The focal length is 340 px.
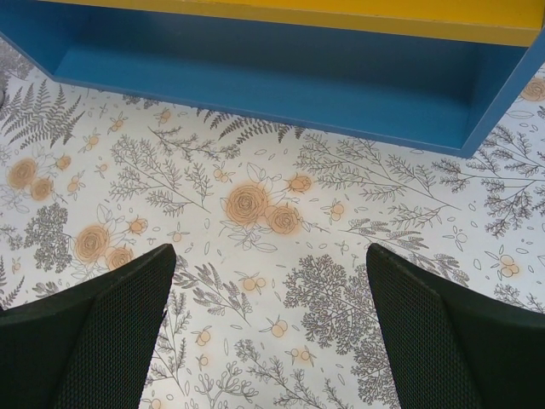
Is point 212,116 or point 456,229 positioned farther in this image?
point 212,116

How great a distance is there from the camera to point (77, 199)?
37.4 cm

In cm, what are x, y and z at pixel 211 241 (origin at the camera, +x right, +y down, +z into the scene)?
(-5.9, 3.2, 32.6)

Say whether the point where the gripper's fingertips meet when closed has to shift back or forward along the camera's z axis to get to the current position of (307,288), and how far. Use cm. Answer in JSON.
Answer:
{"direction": "forward", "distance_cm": 14.4}

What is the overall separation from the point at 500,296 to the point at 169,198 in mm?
312

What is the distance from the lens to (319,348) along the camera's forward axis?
0.904 ft

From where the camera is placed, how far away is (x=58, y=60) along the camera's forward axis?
0.431m

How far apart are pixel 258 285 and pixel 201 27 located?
316 millimetres

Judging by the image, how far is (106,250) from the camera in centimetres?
34.5

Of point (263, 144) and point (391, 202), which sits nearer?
point (391, 202)

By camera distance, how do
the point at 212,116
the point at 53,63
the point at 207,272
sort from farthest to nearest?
the point at 53,63 > the point at 212,116 > the point at 207,272

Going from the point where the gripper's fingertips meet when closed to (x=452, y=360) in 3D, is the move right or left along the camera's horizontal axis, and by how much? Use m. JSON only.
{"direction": "right", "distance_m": 0.043}

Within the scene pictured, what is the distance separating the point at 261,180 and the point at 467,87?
8.46 inches

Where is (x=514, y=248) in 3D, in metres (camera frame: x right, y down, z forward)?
(0.198, 0.033, 0.270)

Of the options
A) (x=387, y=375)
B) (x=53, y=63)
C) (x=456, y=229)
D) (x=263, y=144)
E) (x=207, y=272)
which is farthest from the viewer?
(x=53, y=63)

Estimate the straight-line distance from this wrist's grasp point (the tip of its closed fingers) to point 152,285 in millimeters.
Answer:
52

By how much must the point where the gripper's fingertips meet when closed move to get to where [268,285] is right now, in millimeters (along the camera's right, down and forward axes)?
(-2, 51, 152)

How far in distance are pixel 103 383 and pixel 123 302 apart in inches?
0.83

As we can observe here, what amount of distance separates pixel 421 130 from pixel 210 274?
0.238 m

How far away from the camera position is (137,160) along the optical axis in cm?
37.4

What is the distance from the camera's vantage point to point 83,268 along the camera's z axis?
0.343 meters

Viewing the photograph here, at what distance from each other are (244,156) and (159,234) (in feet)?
0.388

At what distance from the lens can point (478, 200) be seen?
0.288 meters

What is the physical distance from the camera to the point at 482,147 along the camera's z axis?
0.302m

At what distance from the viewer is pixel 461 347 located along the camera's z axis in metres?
0.073

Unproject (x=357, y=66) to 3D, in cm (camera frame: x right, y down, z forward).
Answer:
(8.7, -14.6, 34.3)
